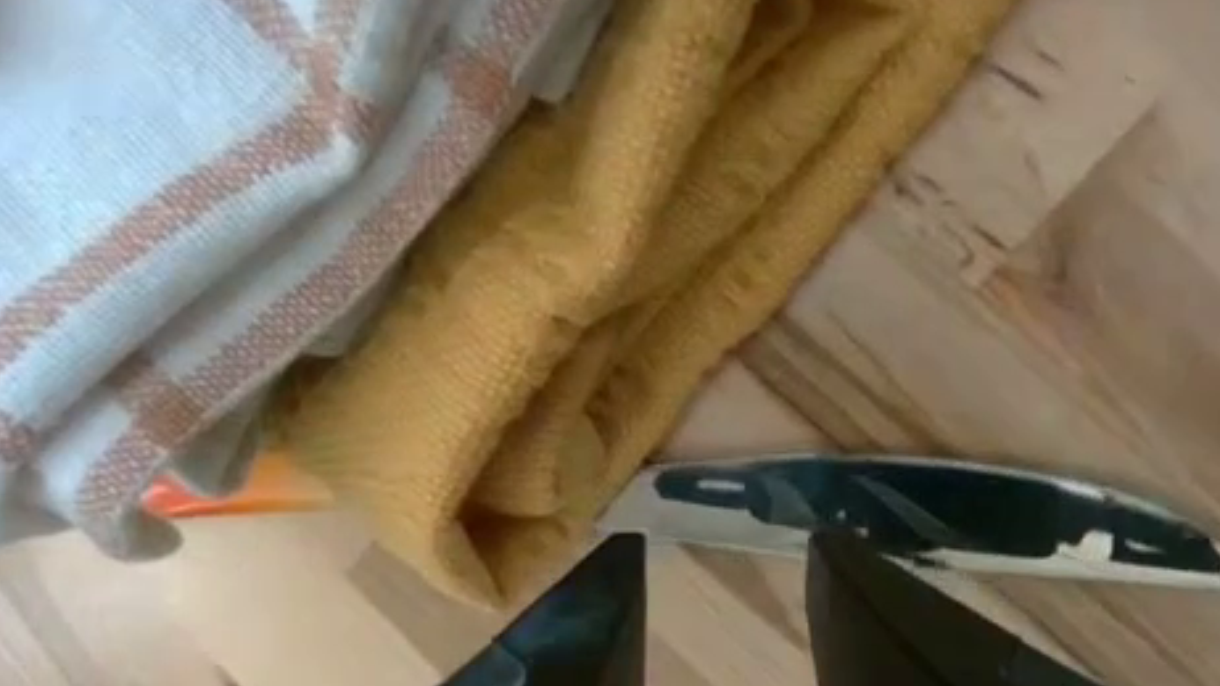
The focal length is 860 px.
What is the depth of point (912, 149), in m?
0.146
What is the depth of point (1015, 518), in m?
0.147
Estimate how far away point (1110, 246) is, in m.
0.139
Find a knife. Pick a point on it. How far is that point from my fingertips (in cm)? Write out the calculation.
Where the fingertips would meet: at (740, 570), depth ≈ 10.9 cm
Knife: at (925, 518), depth ≈ 15.1 cm
Forward = object depth − fingertip depth = 15.1 − 10.9 = 4.2 cm
Right of the fingertips ≈ 3.7 cm
Down from the fingertips ≈ -0.2 cm
Distance = √(forward² + right² + down²) = √(4.2² + 3.7² + (-0.2)²) = 5.6 cm
